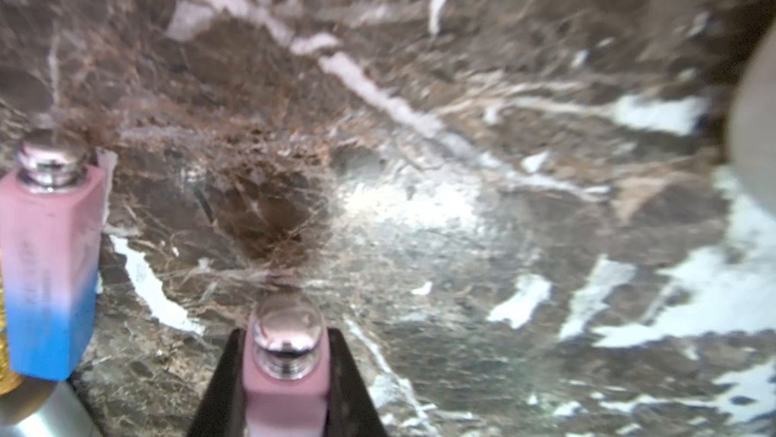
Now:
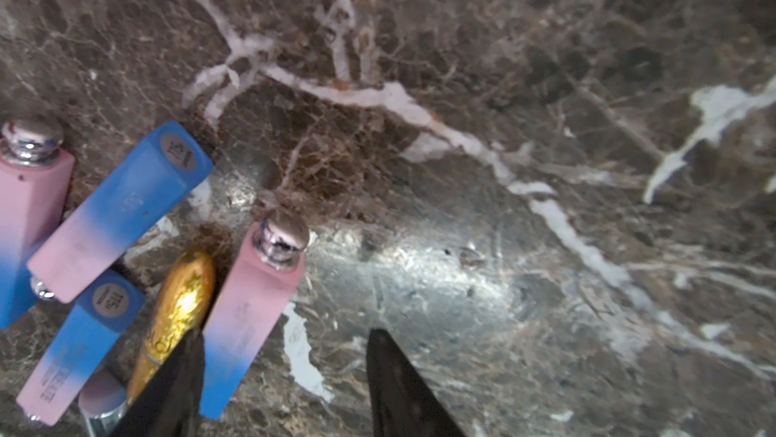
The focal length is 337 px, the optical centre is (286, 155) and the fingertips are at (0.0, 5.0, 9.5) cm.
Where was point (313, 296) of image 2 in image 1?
[141, 225]
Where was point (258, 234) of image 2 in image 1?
[18, 162]
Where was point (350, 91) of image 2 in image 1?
out of view
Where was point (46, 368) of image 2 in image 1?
out of view
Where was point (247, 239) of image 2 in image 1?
[14, 170]
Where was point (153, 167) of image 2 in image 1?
out of view
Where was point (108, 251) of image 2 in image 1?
out of view
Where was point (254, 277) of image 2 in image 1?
[23, 209]
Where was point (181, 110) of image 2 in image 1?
out of view
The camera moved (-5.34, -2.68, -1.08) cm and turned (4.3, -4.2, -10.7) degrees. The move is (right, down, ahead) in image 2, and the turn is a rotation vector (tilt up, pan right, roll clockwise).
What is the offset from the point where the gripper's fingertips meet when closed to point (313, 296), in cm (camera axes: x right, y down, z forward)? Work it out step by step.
In image 1: (141, 225)
Lens distortion: small
Without the rotation = (141, 225) rotated by (-4.3, 4.2, 10.7) degrees = (155, 223)
Parallax in x = 155 − 313 = -158 px
Pixels from centre = 155 − 286 = -131 px
Depth = (focal length × move right − pixels from centre × move ahead) ÷ parallax = (337 × (-5.34) − (-131) × (-1.08)) ÷ (-158) = (-1799.58 − 141.48) ÷ (-158) = -1941.06 ÷ (-158) = 12.3 cm
Right of the camera ≈ 1.0 cm
Down from the camera ≈ 4.8 cm
Offset = (right, down, depth) − fingertips = (1.0, 4.8, 12.3) − (0.0, 5.0, 9.5) = (1.0, -0.2, 2.8) cm
Between the fingers? no
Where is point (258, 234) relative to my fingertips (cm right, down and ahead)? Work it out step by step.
In image 1: (18, 162)
Lens distortion: small
Without the rotation = (18, 162) rotated by (-4.3, 4.2, 10.7) degrees = (57, 141)
Parallax in x = 57 − 258 = -201 px
Pixels from centre = 57 − 286 = -229 px
Depth = (focal length × move right − pixels from centre × move ahead) ÷ parallax = (337 × (-5.34) − (-229) × (-1.08)) ÷ (-201) = (-1799.58 − 247.32) ÷ (-201) = -2046.9 ÷ (-201) = 10.2 cm
Right of the camera ≈ -0.8 cm
Down from the camera ≈ 2.2 cm
Offset = (right, down, depth) − fingertips = (-0.8, 2.2, 10.2) − (0.0, 5.0, 9.5) = (-0.8, -2.8, 0.7) cm
Between the fingers? no
